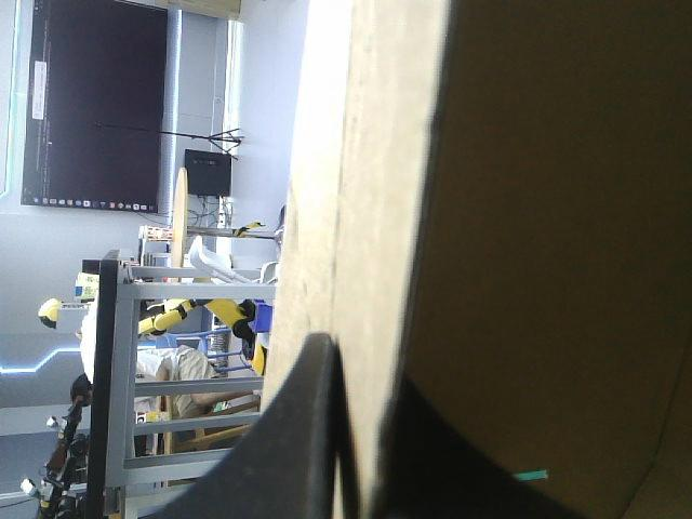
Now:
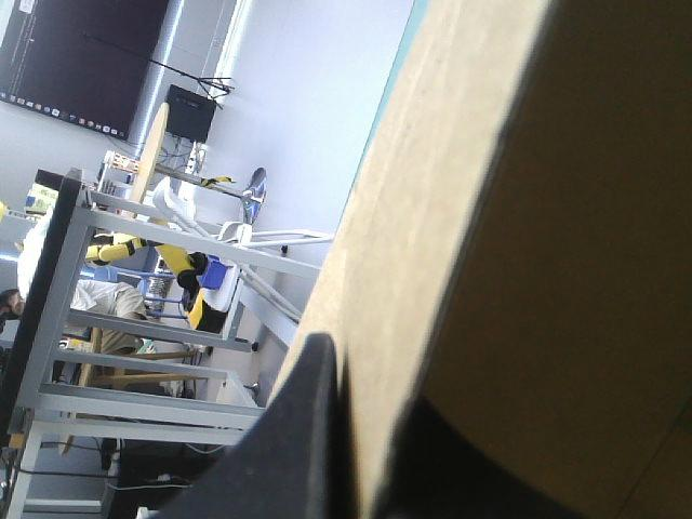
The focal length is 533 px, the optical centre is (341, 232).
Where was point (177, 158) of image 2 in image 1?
[207, 216]
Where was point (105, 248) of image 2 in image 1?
[158, 317]
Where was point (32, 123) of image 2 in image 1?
[68, 219]
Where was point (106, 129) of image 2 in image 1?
[136, 206]
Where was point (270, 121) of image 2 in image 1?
[284, 158]
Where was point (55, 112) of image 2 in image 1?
[86, 203]
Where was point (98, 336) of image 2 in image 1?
[173, 403]
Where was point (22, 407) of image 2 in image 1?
[112, 487]
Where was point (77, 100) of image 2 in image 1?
[103, 186]
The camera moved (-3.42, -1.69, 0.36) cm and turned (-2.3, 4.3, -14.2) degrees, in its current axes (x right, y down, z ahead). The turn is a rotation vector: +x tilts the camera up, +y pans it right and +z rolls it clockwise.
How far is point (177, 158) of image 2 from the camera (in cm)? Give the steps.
Same point in image 1: (207, 216)
Lens distortion: small
With the camera's turn undone = (207, 216) rotated by (2.3, -4.3, 14.2) degrees = (174, 156)
Shift in x = 174 - 177 = -3 px, too small to triangulate
Depth by eye ≈ 537.5 cm
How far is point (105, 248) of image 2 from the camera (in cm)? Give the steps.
Same point in image 1: (158, 317)
Lens distortion: small
With the camera's turn undone = (158, 317) rotated by (2.3, -4.3, 14.2) degrees = (100, 244)
Shift in x = 100 - 105 = -5 px, too small to triangulate
Depth by eye ≈ 341.8 cm
